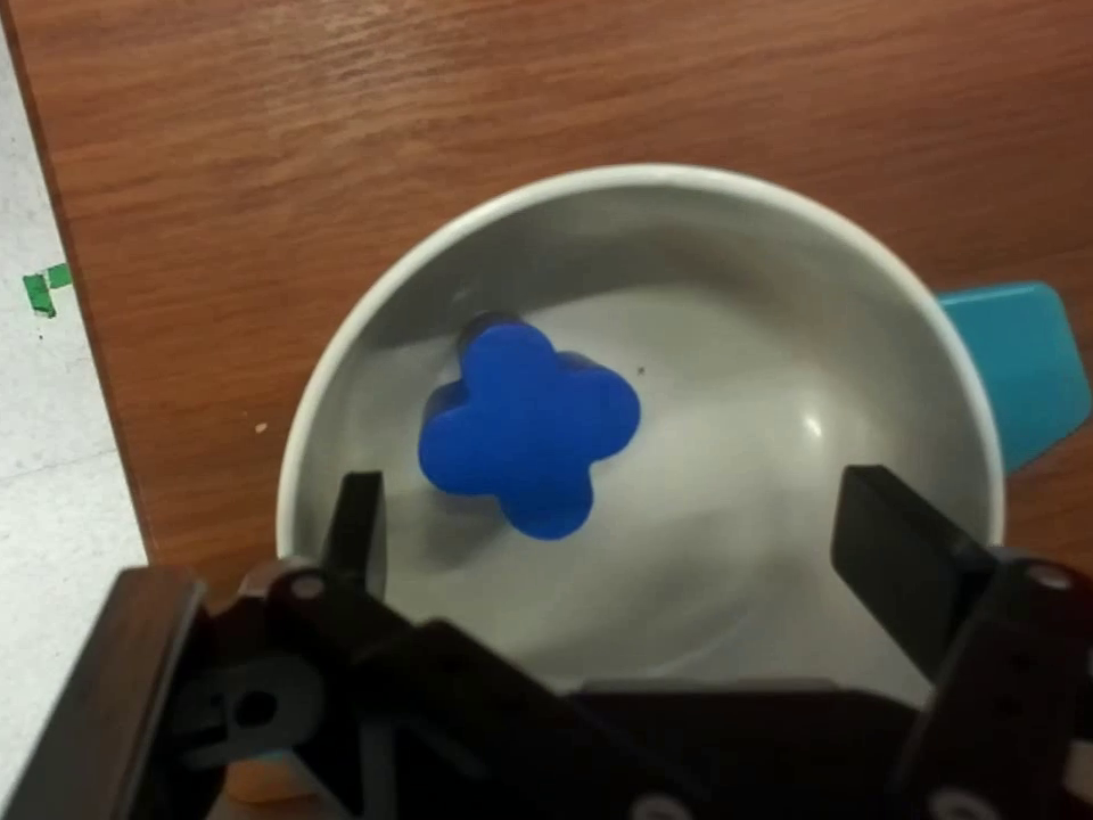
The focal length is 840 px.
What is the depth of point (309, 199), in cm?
20.3
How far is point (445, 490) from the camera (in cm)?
17.6
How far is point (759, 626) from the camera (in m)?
0.19
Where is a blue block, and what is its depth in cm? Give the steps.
Position in the image: (528, 426)
Edge pixels: (446, 386), (592, 466)
Apparent span = sqrt((592 - 446)^2 + (466 - 386)^2) = 166 px
Real span: about 3.6 cm
Distance = focal length * real span / apparent span = 840 * 3.6 / 166 = 18.2 cm
